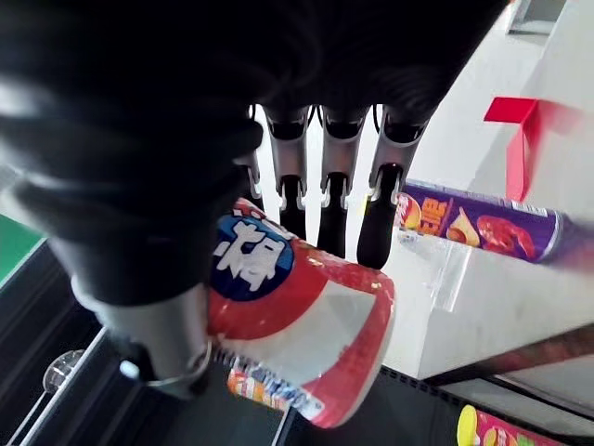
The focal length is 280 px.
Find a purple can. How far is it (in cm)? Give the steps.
Pixel: (522, 231)
Opposite edges: (475, 246), (487, 196)
Size in pixels = √((487 − 475)² + (246 − 196)²) = 51 px
Actual size ≈ 5.7 cm
Distance = focal length × actual size ÷ size in pixels = 280 × 5.7 ÷ 51 = 31.3 cm
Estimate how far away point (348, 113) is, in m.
0.10
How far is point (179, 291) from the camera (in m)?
0.07
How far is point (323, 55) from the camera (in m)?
0.07
